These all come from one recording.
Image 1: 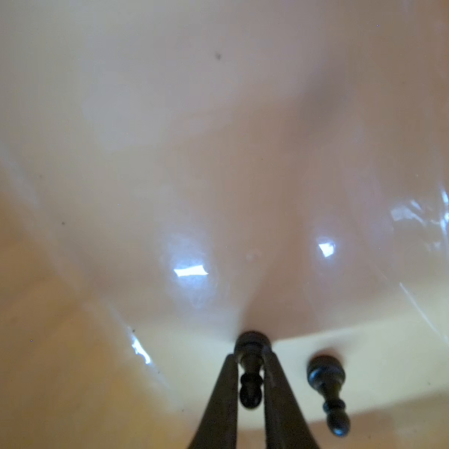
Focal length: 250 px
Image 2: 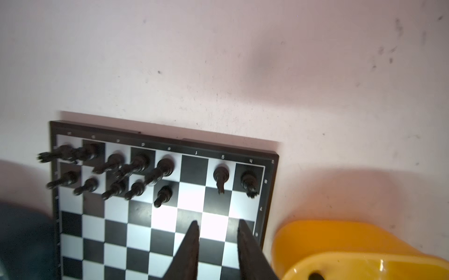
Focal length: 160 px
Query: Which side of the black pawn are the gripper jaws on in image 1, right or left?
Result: left
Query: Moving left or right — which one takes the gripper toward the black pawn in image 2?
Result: left
